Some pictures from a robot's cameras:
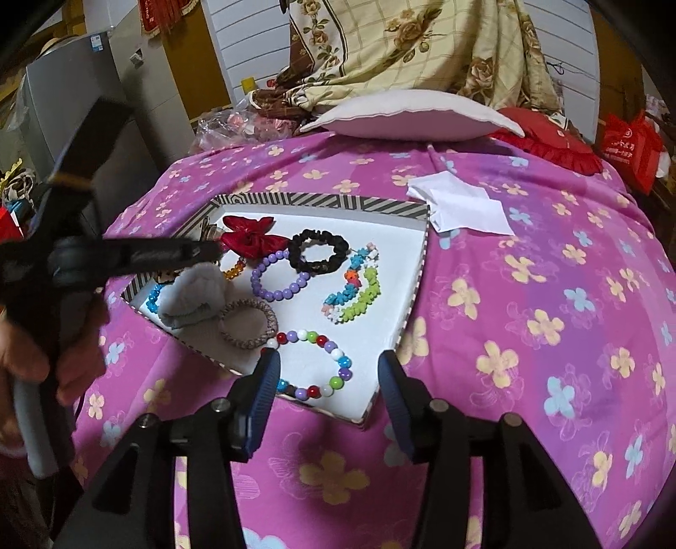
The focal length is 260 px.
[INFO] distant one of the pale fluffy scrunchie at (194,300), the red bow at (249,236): the red bow
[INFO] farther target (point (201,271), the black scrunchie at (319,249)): the black scrunchie at (319,249)
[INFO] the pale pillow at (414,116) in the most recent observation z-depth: 14.5 in
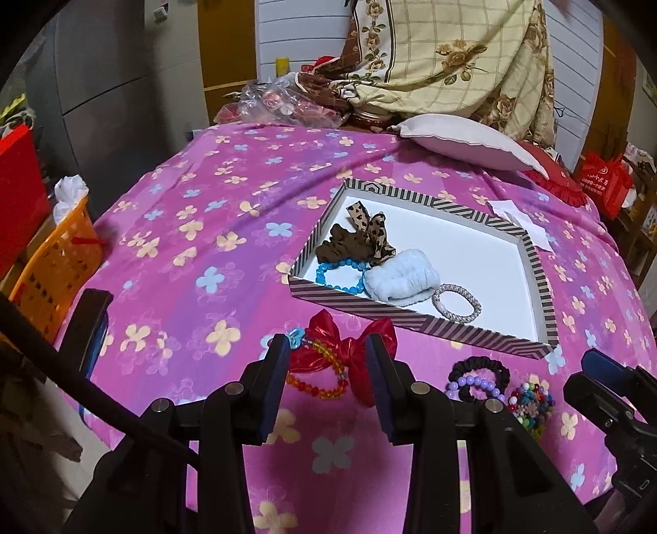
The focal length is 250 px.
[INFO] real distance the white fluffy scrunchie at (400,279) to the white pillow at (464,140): 17.0 in
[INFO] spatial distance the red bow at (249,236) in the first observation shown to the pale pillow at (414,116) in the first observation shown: 14.1 in
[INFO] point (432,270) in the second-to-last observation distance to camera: 9.5 in
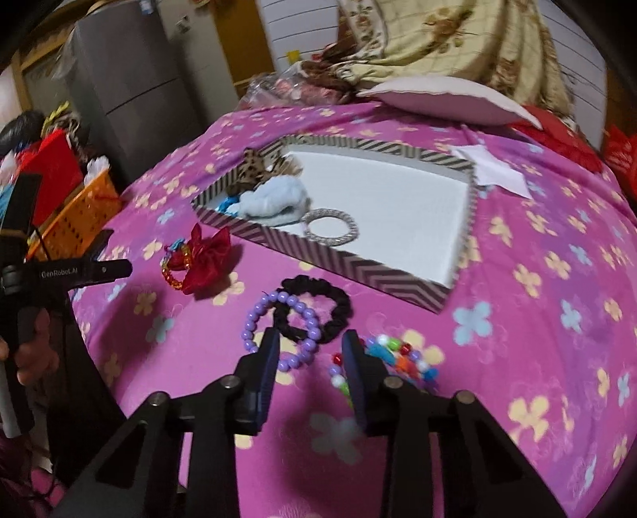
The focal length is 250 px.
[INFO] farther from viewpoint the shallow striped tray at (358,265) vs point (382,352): the shallow striped tray at (358,265)
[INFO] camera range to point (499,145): 12.9 in
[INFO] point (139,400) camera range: 6.7 in
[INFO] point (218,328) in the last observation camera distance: 8.2 in
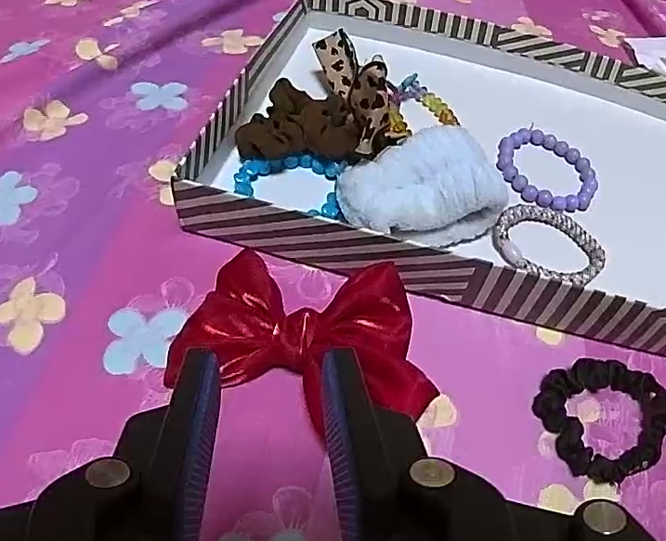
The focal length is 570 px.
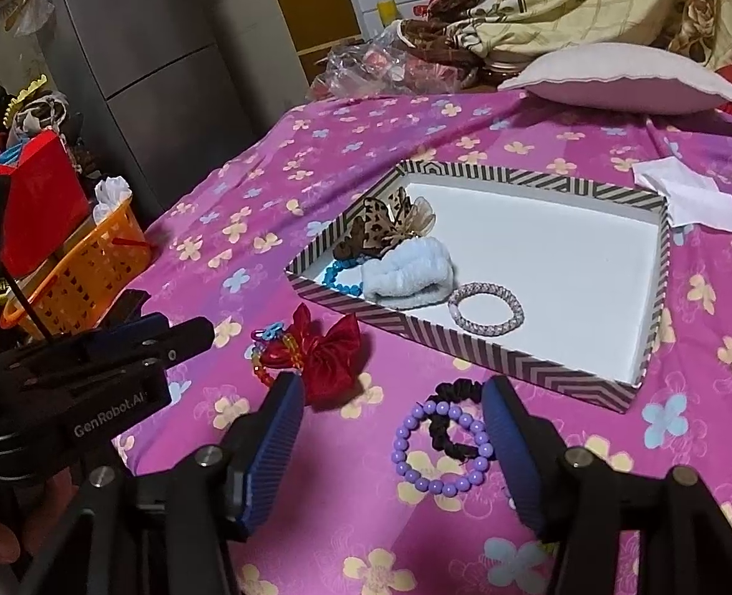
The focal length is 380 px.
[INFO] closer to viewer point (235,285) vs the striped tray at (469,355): the striped tray at (469,355)
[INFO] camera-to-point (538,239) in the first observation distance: 9.4 in
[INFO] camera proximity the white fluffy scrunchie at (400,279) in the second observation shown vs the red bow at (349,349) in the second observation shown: the red bow
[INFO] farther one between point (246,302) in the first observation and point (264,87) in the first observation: point (264,87) in the first observation
